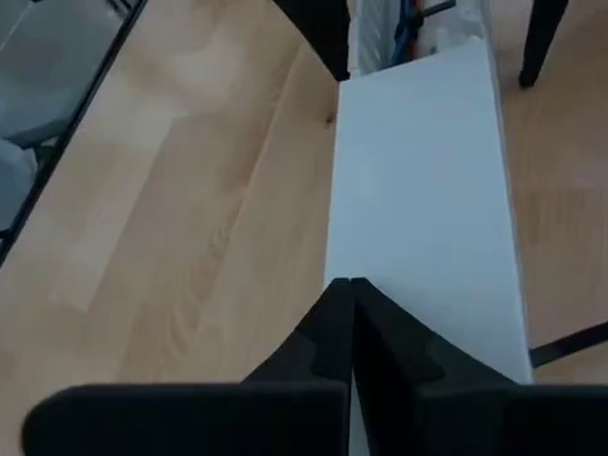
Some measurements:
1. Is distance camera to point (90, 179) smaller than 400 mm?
yes
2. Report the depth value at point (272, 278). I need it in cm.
17.8 cm
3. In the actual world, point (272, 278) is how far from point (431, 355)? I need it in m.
0.117 m
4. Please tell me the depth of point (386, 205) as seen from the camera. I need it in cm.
11.1 cm
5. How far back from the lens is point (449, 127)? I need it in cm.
11.2 cm
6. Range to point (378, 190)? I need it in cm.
11.3 cm
